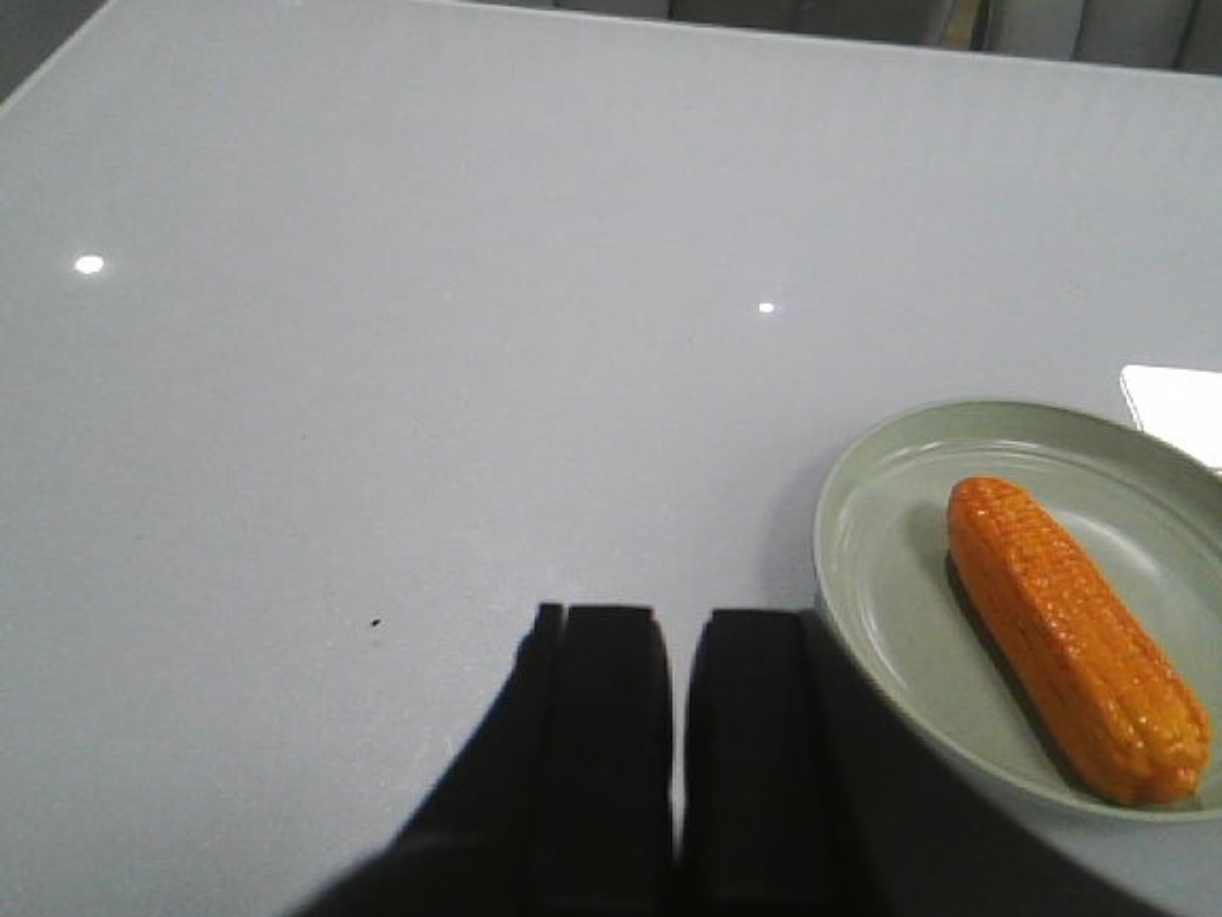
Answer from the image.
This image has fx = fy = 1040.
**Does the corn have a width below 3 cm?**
no

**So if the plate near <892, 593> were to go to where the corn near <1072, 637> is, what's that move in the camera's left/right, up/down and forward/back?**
right 5.2 cm, then down 0.8 cm, then back 4.8 cm

